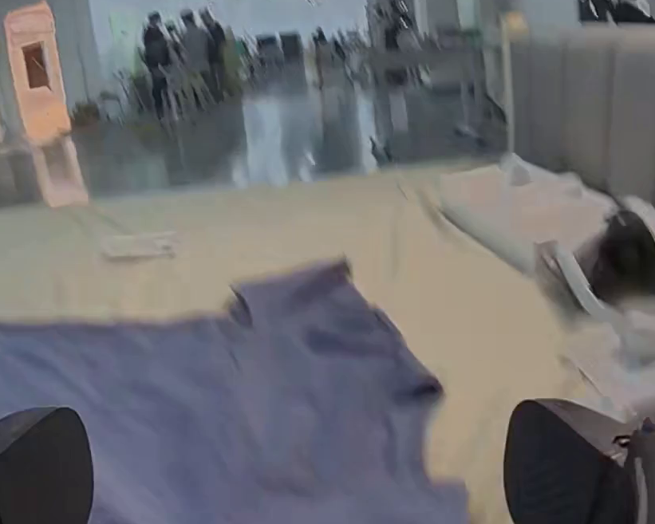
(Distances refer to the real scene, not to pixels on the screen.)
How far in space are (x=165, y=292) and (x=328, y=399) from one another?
1.196 feet

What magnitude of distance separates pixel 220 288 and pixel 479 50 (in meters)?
3.277

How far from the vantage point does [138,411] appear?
18.29 inches

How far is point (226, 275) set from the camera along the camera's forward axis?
0.749m

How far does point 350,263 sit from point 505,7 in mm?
3747

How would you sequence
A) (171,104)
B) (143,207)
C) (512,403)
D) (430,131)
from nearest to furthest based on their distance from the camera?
(512,403), (143,207), (430,131), (171,104)

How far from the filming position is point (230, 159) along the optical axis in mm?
3650

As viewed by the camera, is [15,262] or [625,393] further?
[15,262]

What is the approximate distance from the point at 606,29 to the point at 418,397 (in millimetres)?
683

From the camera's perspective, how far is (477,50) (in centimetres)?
316.5

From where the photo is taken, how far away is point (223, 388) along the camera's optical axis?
1.617 feet

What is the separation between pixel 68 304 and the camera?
685 millimetres

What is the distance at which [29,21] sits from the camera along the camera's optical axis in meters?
5.552

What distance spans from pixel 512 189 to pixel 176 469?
2.116ft

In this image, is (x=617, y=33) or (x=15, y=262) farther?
(x=15, y=262)

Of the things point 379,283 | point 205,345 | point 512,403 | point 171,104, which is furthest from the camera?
point 171,104

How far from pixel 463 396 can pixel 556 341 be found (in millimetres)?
152

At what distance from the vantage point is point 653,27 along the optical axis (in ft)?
1.681

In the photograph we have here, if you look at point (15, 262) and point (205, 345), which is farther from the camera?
point (15, 262)

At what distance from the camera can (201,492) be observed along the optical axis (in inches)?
14.43

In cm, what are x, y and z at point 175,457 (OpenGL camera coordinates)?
(-14.4, -19.4, -40.4)

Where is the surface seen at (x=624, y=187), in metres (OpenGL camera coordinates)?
(0.505, 0.110, -0.661)

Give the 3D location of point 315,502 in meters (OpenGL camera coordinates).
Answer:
(-0.007, -0.204, -0.353)
